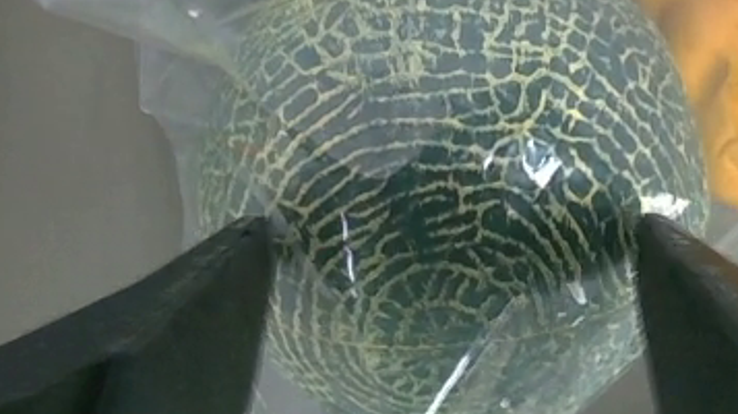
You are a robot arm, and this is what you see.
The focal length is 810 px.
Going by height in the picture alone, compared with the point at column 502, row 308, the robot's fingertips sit higher.
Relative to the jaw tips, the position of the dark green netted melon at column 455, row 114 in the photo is higher.
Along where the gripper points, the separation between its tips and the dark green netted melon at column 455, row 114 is 13 mm.
